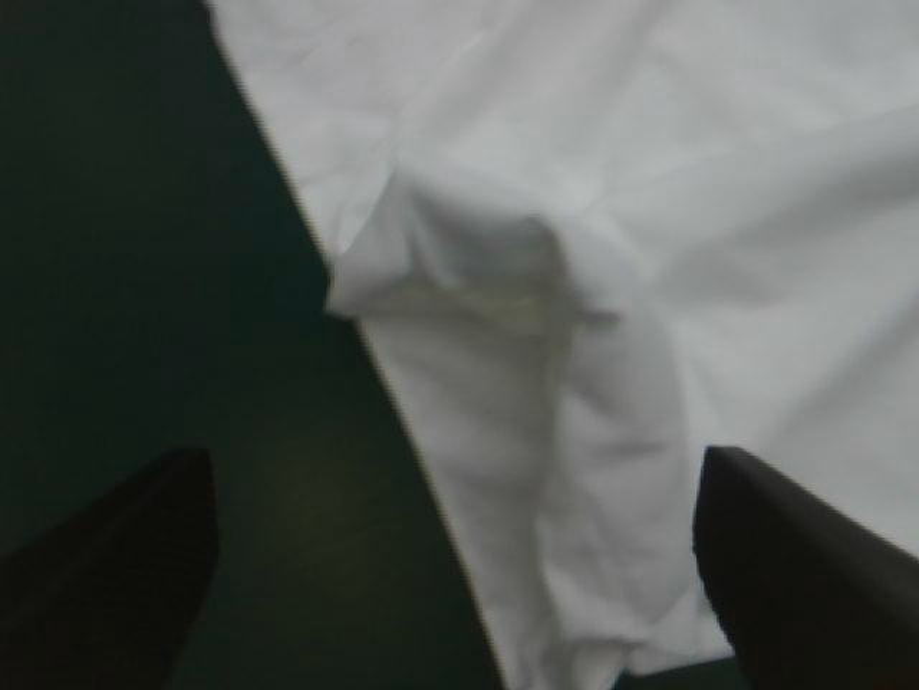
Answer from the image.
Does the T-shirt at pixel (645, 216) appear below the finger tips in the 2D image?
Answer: No.
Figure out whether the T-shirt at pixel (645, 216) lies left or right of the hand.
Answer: I'd say right.
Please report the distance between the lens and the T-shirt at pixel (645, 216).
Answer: 10.4 inches, roughly.
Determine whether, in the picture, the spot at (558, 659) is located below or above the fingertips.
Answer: In the picture, the spot at (558, 659) is below the fingertips.
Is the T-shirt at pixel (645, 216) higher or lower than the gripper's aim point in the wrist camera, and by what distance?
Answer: Jog 0.4 inches up.
